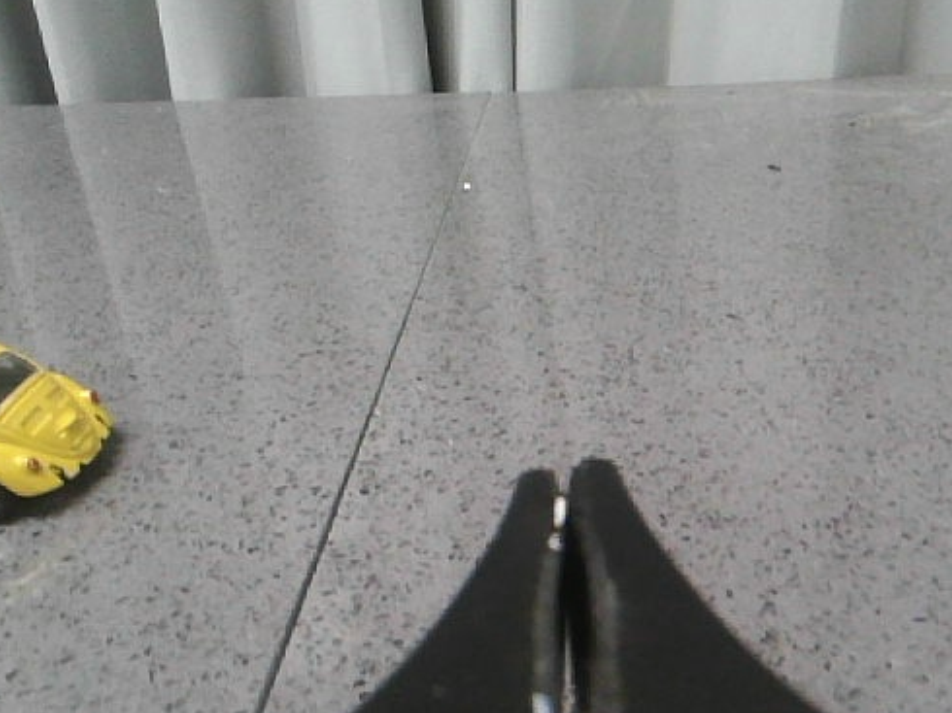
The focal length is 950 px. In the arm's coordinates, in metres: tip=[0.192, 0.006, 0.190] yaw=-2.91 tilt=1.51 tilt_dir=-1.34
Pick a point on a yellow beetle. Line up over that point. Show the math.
Yellow beetle: at (24, 426)
Going straight down, the gripper lands: below the picture
Offset right in the picture ≈ -0.155 m
Offset up in the picture ≈ 0.129 m
Picture right, in the arm's axes = (cos(yaw), sin(yaw)) = (cos(-2.91), sin(-2.91)) = (-0.973, -0.230)
Picture up, in the arm's axes = (-sin(yaw), cos(yaw)) = (0.230, -0.973)
Move = offset right * picture right + offset up * picture up = -0.155 * (-0.973, -0.230) + 0.129 * (0.230, -0.973) = (0.180, -0.090) m
Goal = tip + move = (0.192, 0.006) + (0.180, -0.090) = (0.372, -0.084) m
Length of the move = sqrt(0.180^2 + (-0.090)^2) = 0.201 m
Lined up to begin with (within 0.02 m)? 0.201 >= 0.02, so no
